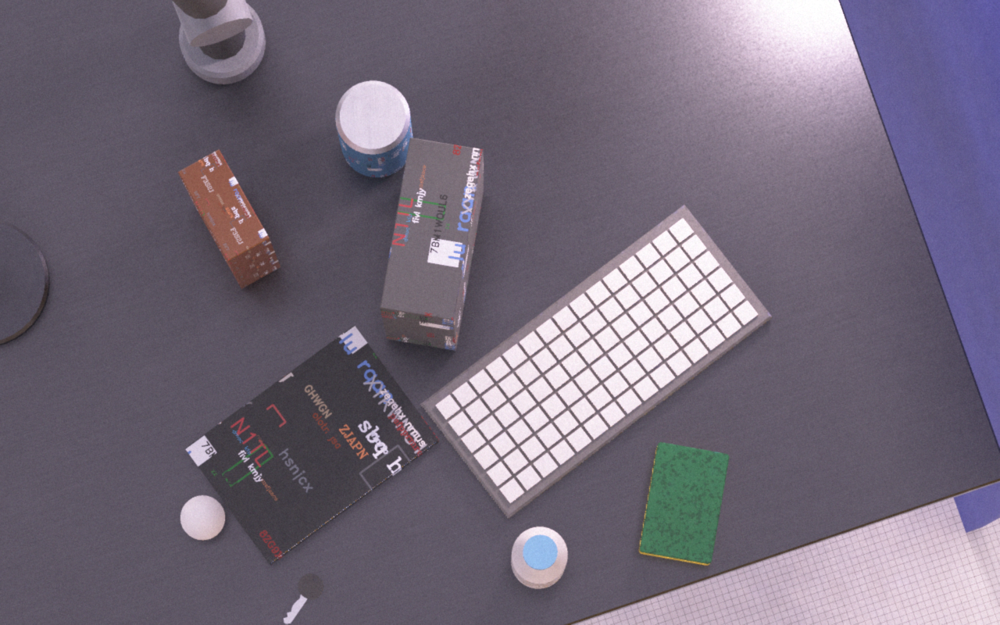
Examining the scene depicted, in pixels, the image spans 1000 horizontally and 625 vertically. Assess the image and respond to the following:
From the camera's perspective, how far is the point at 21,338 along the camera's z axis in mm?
3092

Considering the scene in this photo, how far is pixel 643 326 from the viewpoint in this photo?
10.109ft

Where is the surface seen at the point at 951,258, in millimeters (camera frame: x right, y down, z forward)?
(461, -55, 3473)

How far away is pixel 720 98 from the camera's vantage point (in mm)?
3125

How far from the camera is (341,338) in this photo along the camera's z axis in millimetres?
3071

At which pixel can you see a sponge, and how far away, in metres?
(683,503), 3.048 metres

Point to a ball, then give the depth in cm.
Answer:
[202, 517], 303.0 cm

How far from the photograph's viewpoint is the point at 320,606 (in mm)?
3059

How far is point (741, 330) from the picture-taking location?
3.081 m

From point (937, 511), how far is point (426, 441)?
106.7 cm

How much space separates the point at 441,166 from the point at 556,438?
300 millimetres

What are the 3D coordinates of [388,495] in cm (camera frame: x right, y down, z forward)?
(-10.0, 16.5, 307.3)

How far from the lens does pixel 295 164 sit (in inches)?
122.65

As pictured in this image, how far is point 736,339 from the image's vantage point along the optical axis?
10.104ft

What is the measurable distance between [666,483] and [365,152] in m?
0.401

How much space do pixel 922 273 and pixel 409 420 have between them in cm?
48.6
